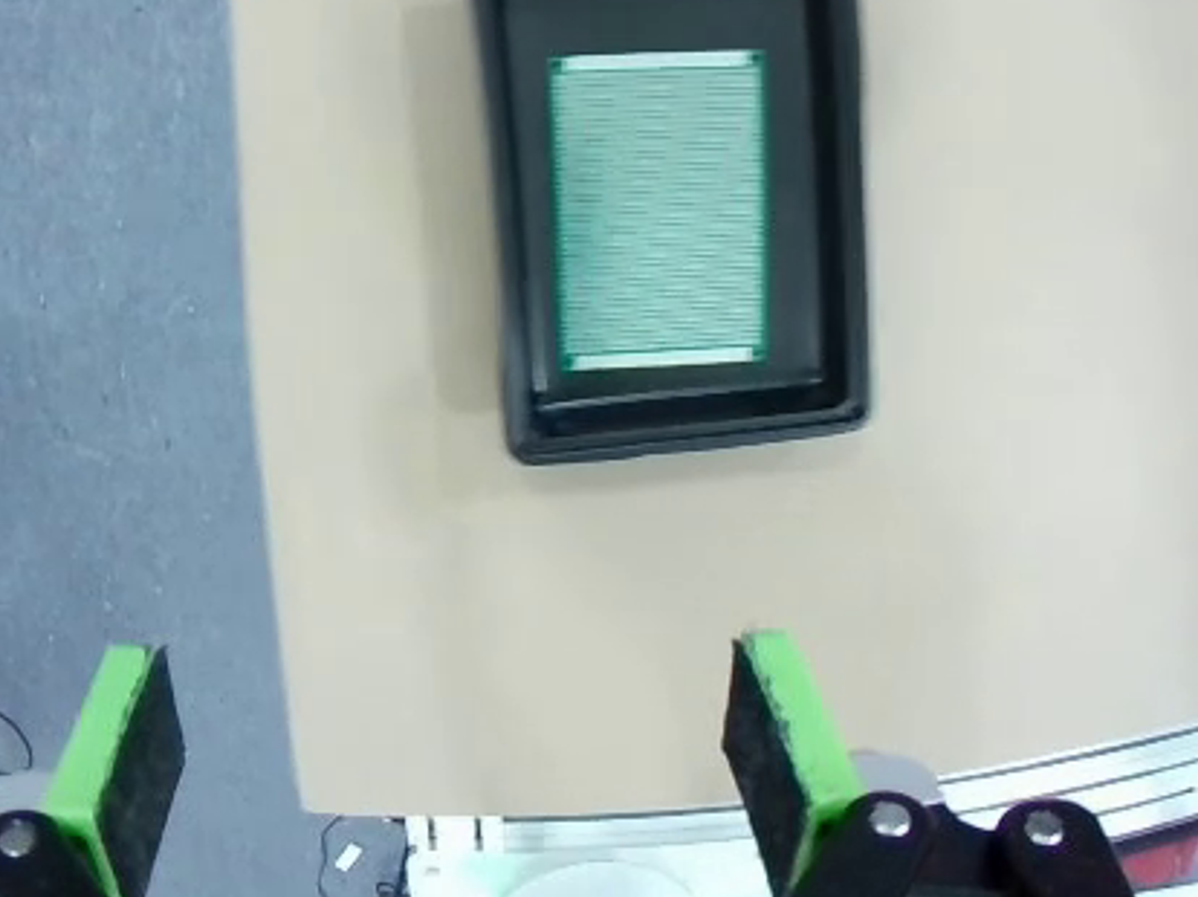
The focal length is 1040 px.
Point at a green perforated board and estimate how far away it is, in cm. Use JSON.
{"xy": [661, 131], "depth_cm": 37.9}
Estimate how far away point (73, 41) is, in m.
1.248
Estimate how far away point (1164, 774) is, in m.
0.595
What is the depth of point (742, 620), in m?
0.425
